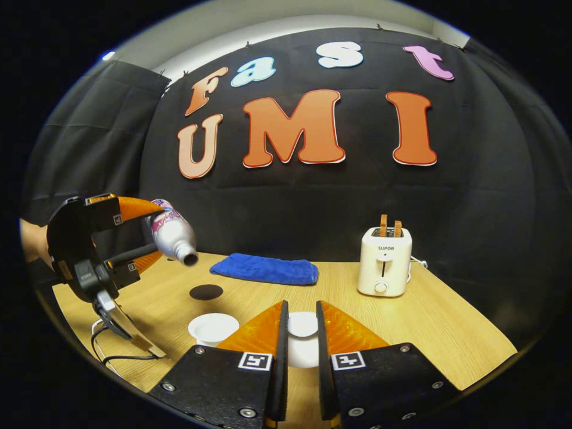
Checking: how far is point [248, 105] from my camera right now?
a) 33.0cm
b) 46.3cm
c) 65.0cm

c)

Is the camera more than 37cm away from point [277, 193]?
a) Yes
b) No

a)

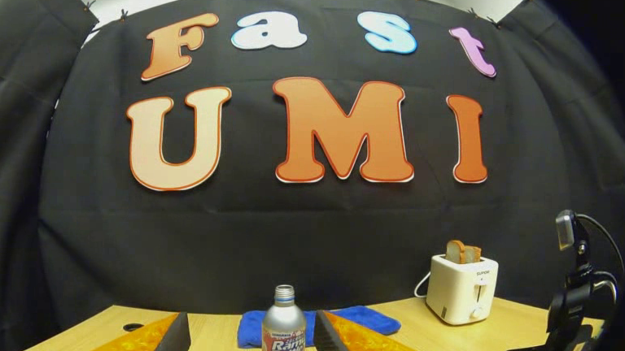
Checking: how far is point [359, 288] from my camera right now?
a) 16.8cm
b) 30.9cm
c) 104.6cm
d) 56.8cm

d)

Is the camera more than 40cm away from point [415, 270]?
a) Yes
b) No

a)

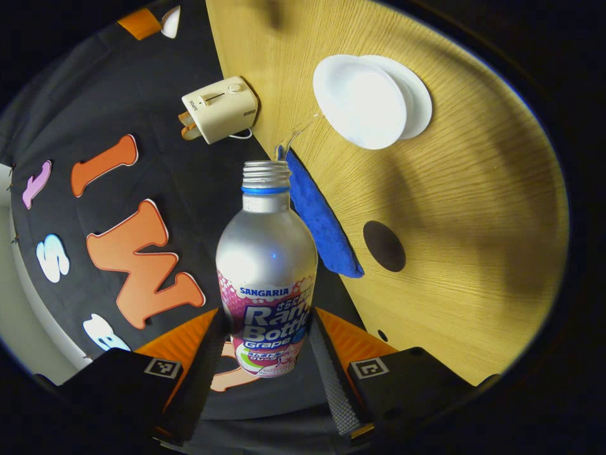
Checking: how far is point [304, 108] from my camera right now?
a) 25.9cm
b) 9.6cm
c) 42.6cm
d) 15.8cm

a)

Is the camera more than 90cm away from point [119, 200]?
a) Yes
b) No

b)

